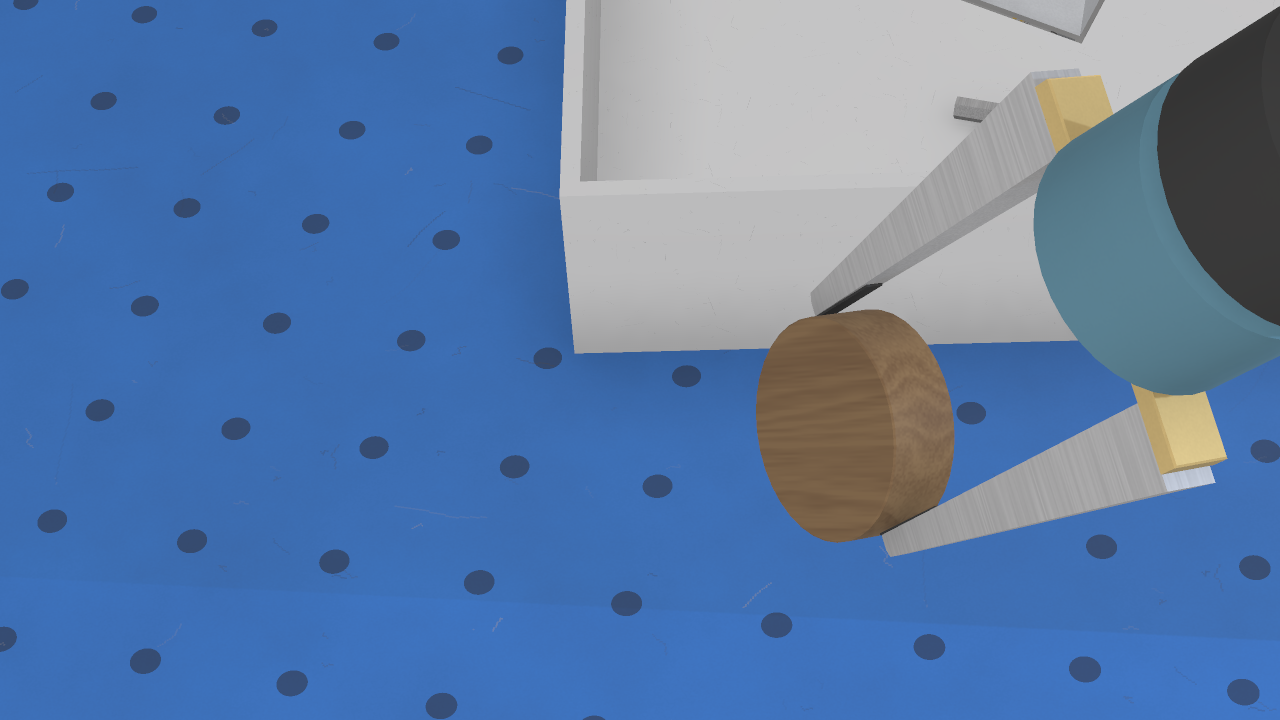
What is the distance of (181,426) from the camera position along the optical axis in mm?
963

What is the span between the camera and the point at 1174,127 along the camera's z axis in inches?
25.25

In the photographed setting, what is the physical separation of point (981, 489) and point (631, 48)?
36.3cm

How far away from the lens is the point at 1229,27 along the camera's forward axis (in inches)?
41.79

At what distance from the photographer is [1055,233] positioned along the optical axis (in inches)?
26.54

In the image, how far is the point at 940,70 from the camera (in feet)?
3.457

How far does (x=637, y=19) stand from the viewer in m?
1.079

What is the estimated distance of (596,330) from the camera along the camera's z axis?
968mm

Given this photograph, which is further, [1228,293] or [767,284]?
[767,284]

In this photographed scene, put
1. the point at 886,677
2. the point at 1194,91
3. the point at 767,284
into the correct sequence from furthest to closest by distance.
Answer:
the point at 767,284, the point at 886,677, the point at 1194,91

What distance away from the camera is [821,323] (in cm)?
78.9

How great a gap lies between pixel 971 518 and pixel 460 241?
1.011 ft

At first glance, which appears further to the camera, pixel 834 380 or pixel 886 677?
pixel 886 677

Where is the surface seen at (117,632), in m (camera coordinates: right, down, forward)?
(-0.163, 0.085, 0.909)

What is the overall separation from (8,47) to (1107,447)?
1.759ft

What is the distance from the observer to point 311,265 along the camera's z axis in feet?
3.309

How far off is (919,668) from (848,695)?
2.4 cm

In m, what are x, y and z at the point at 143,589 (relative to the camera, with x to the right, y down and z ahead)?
(-0.156, 0.072, 0.920)

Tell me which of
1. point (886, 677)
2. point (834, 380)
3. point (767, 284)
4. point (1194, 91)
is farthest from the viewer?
point (767, 284)

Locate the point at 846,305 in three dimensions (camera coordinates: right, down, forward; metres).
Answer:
(0.056, -0.015, 0.798)

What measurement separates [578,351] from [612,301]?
1.08 inches

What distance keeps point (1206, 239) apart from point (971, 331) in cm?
33.2
